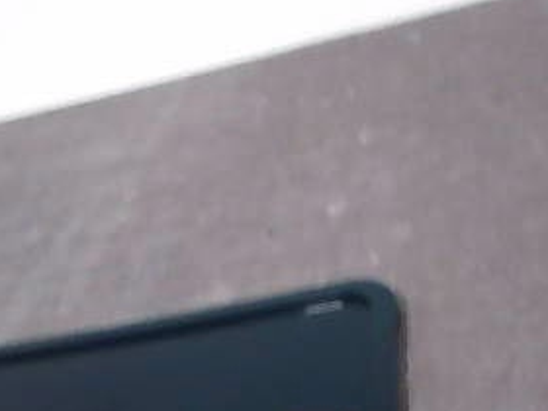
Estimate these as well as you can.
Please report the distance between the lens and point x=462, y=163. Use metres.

0.521 metres

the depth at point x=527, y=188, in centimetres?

47.9 centimetres

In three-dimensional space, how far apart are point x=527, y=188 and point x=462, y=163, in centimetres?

5.3 centimetres

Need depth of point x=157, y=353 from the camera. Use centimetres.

44.5 centimetres

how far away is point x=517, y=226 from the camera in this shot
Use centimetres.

45.2 centimetres

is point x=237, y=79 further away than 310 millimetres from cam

yep

